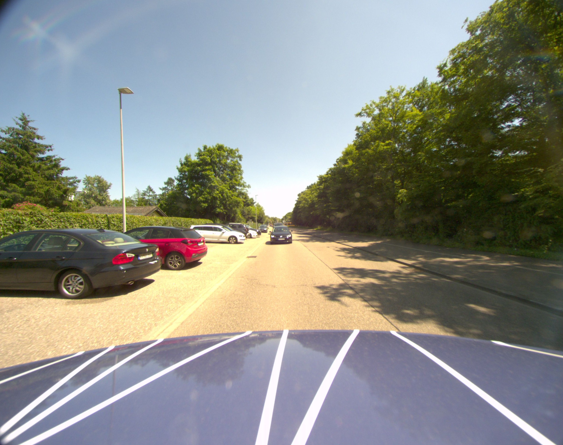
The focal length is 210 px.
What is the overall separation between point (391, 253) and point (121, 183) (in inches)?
546

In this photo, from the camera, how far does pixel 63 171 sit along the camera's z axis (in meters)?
21.3

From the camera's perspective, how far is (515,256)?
759 centimetres

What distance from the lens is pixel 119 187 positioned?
1056 centimetres

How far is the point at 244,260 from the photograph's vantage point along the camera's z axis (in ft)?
34.0

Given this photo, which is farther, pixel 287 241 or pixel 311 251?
pixel 287 241

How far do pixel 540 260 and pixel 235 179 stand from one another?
108 ft

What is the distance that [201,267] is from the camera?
27.3 feet

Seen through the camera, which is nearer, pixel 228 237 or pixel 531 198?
pixel 531 198

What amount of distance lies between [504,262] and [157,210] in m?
23.5

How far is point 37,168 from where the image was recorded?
2075 cm

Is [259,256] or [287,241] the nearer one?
[259,256]

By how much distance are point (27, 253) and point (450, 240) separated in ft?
53.0

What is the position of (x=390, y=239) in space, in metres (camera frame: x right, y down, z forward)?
(8.31, 1.31, 15.63)

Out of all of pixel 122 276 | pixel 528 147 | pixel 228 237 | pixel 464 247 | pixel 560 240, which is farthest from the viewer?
pixel 228 237

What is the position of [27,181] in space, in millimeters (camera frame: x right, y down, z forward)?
(-22560, -3652, 19198)

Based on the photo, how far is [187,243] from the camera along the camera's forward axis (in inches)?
288

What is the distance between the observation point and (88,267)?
431 cm

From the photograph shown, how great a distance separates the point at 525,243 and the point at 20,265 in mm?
16099

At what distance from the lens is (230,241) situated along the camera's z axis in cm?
1668

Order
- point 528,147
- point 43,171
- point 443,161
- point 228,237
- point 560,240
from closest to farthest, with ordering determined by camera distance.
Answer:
point 560,240
point 528,147
point 443,161
point 228,237
point 43,171

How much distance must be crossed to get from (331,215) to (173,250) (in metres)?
44.4

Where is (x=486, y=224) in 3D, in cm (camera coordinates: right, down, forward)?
(1035, 9, 1025)
